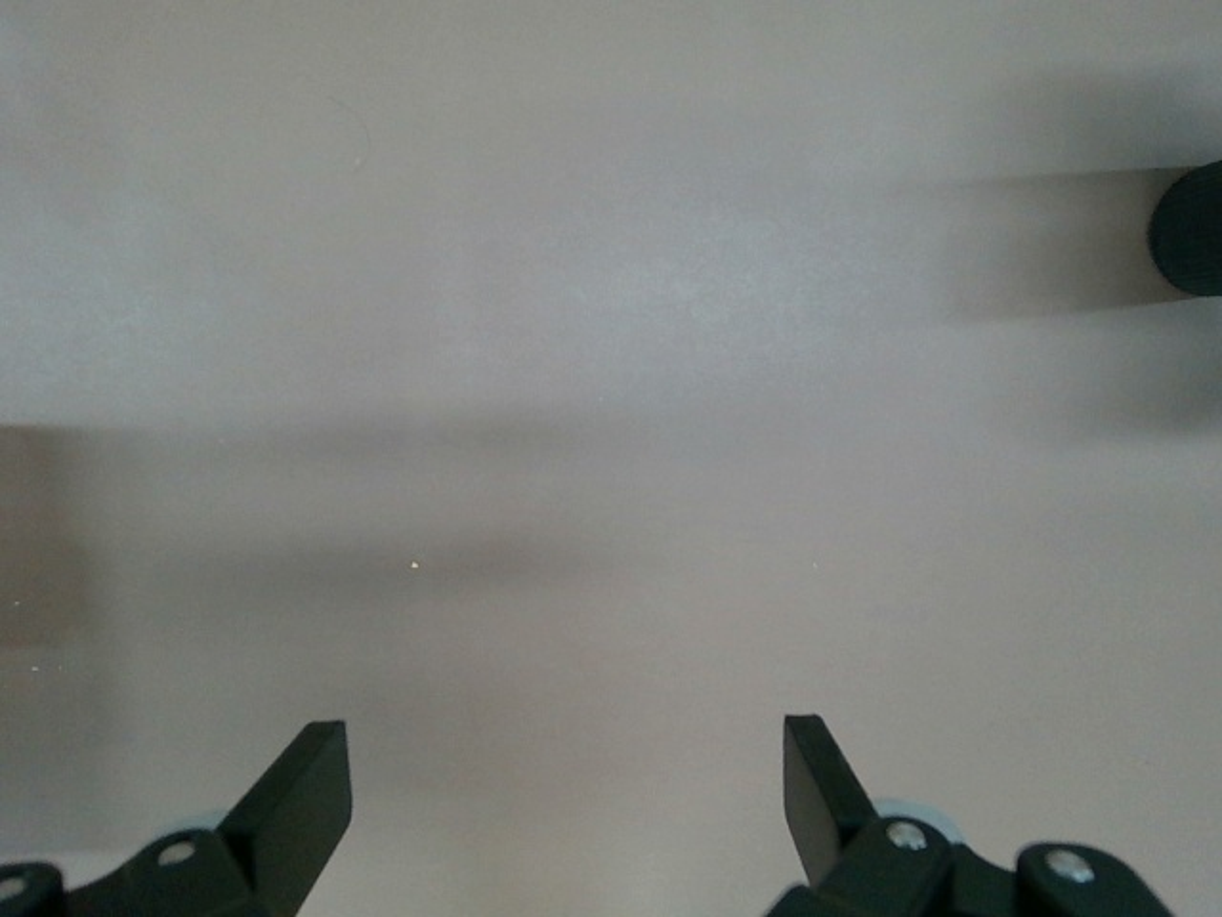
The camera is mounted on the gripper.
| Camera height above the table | 56.5 centimeters |
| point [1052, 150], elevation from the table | 0.0 centimeters |
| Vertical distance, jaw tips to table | 41.2 centimeters |
